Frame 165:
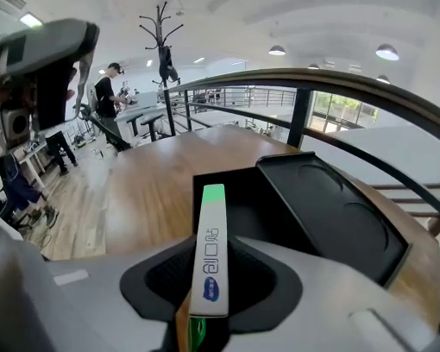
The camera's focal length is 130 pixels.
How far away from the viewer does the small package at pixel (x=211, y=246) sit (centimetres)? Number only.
9.3
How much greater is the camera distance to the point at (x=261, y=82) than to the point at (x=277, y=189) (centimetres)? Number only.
34.3
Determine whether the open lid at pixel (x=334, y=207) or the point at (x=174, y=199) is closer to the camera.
open lid at pixel (x=334, y=207)
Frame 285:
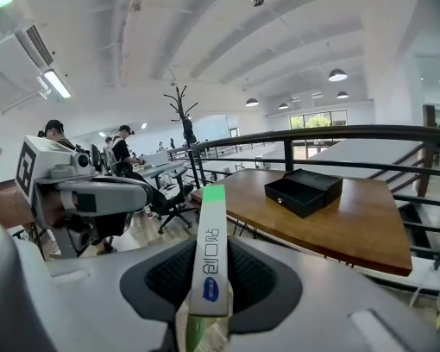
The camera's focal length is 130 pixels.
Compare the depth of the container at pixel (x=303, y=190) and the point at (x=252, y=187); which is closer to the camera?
container at pixel (x=303, y=190)
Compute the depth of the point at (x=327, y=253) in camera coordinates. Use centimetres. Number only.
26.2
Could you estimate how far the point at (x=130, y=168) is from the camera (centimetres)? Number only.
120.8
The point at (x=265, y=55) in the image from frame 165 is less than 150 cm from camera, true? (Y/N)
N.
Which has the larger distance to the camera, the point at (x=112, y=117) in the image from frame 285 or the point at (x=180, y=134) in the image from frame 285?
point at (x=180, y=134) in the image from frame 285
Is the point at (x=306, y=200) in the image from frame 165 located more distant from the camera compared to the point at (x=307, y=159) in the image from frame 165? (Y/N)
N.
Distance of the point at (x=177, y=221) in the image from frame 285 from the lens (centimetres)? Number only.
184.5
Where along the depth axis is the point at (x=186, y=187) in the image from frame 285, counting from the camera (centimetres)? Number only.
174.8
